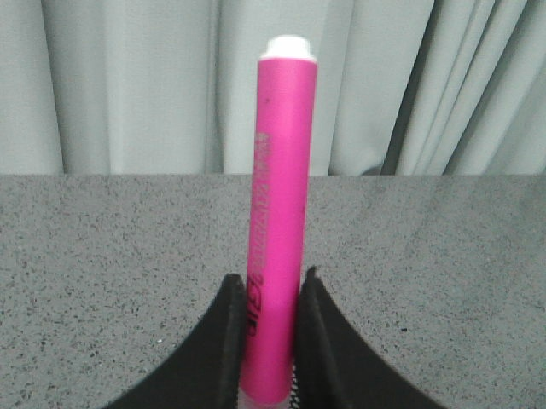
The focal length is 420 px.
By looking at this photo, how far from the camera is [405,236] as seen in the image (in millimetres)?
423

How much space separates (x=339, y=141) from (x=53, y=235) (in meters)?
0.338

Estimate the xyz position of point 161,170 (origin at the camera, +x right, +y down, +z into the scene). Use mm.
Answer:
(-111, -17, 419)

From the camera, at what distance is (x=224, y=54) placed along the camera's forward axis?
0.404 metres

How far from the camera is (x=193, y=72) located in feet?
1.251

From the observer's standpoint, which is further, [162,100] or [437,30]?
[437,30]

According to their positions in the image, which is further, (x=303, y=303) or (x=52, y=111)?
(x=52, y=111)

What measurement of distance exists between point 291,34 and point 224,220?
0.180 m

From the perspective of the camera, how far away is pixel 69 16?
1.126ft

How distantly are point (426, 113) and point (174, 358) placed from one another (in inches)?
19.71

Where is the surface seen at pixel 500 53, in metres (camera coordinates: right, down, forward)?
(0.275, -0.163, 0.515)

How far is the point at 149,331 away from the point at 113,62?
21.8 centimetres

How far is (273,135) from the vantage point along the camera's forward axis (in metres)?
0.094

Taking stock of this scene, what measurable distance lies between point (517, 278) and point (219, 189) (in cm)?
29.8

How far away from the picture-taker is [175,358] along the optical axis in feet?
0.241

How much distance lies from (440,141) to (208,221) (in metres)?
0.351

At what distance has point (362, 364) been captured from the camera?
0.242 ft

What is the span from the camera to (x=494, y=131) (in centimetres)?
57.1

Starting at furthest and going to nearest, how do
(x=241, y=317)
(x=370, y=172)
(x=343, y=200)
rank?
(x=370, y=172) > (x=343, y=200) > (x=241, y=317)

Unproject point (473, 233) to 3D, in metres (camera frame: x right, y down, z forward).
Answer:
(0.217, 0.049, 0.458)

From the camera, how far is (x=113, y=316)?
0.883ft

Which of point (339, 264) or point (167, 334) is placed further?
point (339, 264)

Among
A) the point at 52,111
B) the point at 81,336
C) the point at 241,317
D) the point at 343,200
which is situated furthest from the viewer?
the point at 343,200
